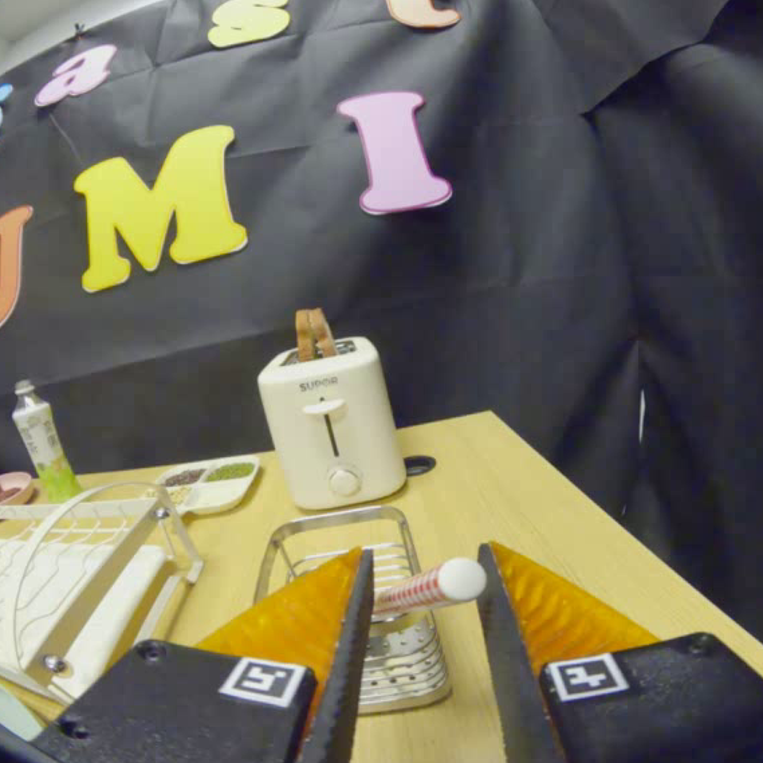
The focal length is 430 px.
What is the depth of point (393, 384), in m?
0.699
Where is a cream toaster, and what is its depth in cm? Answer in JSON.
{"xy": [326, 394], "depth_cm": 37.9}
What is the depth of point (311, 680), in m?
0.065
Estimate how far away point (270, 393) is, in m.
0.375
